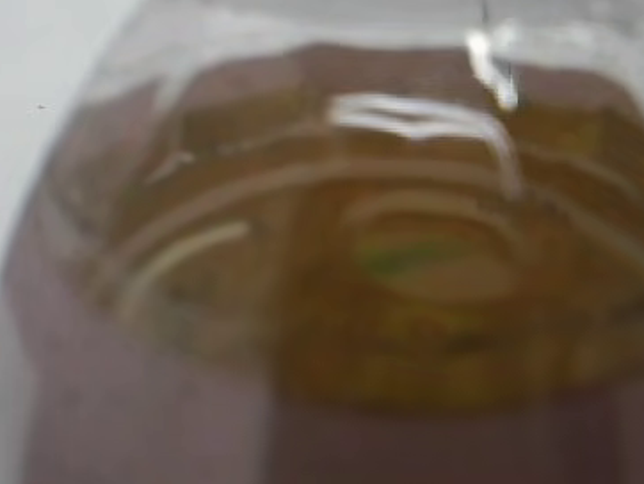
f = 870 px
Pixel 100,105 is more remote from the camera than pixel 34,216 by 2.8 inches.
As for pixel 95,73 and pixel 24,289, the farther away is pixel 95,73.
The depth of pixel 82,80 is 18.9 inches.
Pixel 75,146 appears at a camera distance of 16.5 inches.
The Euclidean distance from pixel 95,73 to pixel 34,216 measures 5.1 inches.
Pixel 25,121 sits 17.7 inches from the camera.
